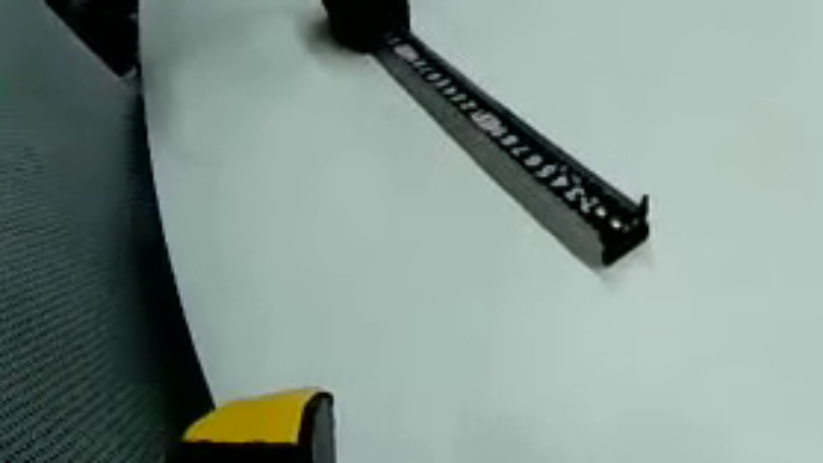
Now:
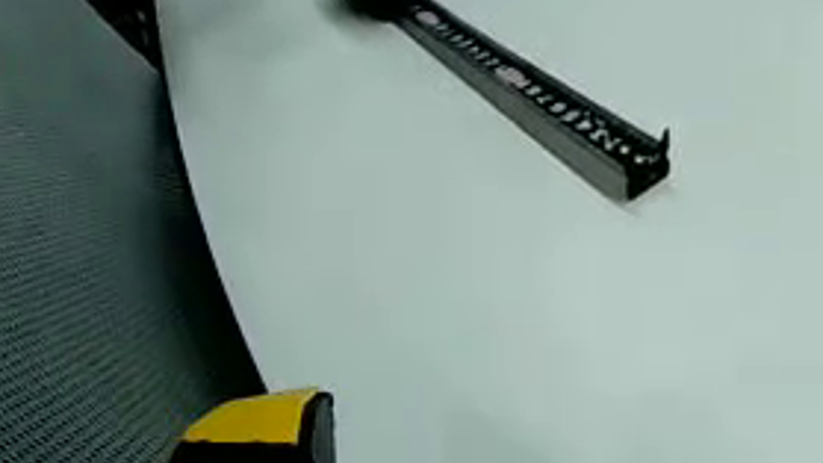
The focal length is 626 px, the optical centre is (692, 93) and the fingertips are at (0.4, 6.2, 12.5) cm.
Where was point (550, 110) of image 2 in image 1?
[525, 163]
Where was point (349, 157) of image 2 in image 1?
[320, 204]
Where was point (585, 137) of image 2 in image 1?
[560, 195]
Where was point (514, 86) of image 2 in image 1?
[490, 135]
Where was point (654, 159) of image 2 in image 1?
[632, 224]
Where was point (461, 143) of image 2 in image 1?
[436, 192]
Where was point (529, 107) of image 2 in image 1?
[504, 159]
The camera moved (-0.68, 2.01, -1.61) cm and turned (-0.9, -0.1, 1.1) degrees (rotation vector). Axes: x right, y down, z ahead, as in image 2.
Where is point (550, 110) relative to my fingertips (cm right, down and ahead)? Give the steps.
Match in image 1: (525, 163)
Lens distortion: small
Corrected for the turn = (525, 163) rotated by (0.9, 0.1, -1.1) degrees = (528, 156)
Disparity in y = 156 - 110 = 46 px
Pixels from centre = 156 - 93 = 63 px
Depth = (focal length × move down - pixels from centre × move ahead) / disparity = (626 × 2.01 - 63 × (-1.61)) / 46 = (1258.26 - (-101.43)) / 46 = 1359.69 / 46 = 29.6 cm
Right of the camera = (x - centre x) × depth / focal length = (550 - 692) × 29.6 / 626 = -6.7 cm
Down from the camera = (y - centre y) × depth / focal length = (110 - 93) × 29.6 / 626 = 0.8 cm
Offset = (right, down, depth) - fingertips = (-6.7, 0.8, 29.6) - (0.4, 6.2, 12.5) = (-7.1, -5.4, 17.1) cm
Would closing now pinch that exact spot? no
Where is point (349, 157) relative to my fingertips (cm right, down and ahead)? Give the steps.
Match in image 1: (320, 204)
Lens distortion: too large to triangulate
Depth ≈ 27.3 cm
Right of the camera ≈ -16.8 cm
Down from the camera ≈ 3.1 cm
Offset = (right, down, depth) - fingertips = (-16.8, 3.1, 27.3) - (0.4, 6.2, 12.5) = (-17.2, -3.1, 14.8) cm
Would closing now pinch that exact spot? no
